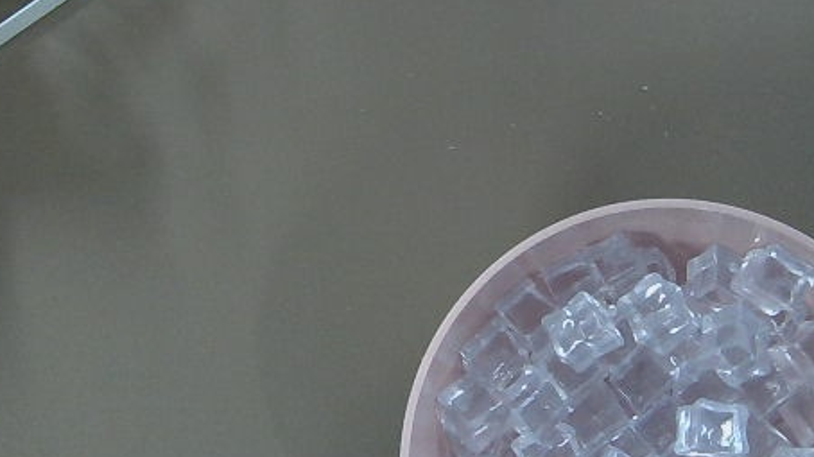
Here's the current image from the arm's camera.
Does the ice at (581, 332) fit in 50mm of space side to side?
Yes
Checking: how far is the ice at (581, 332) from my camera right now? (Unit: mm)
339
